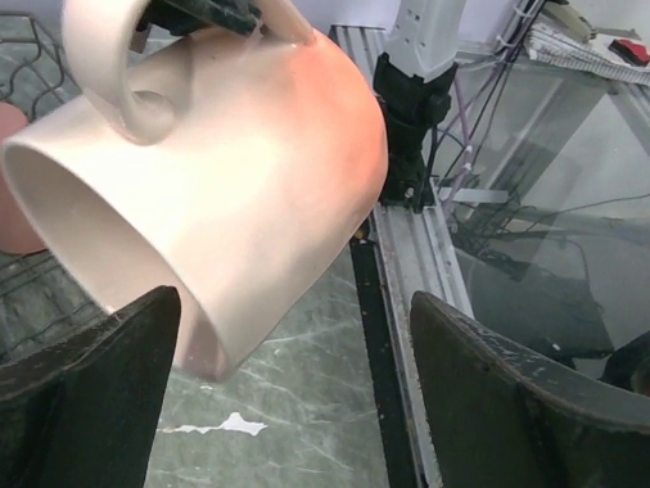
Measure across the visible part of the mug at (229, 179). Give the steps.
Actual size ≈ 8.6 cm
Edge pixels: (63, 33), (327, 266)
Size in pixels = √((327 - 63)² + (266 - 33)²) = 352 px
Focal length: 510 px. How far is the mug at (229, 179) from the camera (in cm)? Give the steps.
Depth = focal length · actual size / size in pixels = 510 · 8.6 / 352 = 12.5 cm
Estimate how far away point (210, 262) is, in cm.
11.2
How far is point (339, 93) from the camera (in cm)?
13.6
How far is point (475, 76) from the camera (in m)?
0.84
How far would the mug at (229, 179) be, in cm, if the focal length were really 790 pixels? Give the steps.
Depth = focal length · actual size / size in pixels = 790 · 8.6 / 352 = 19.3 cm
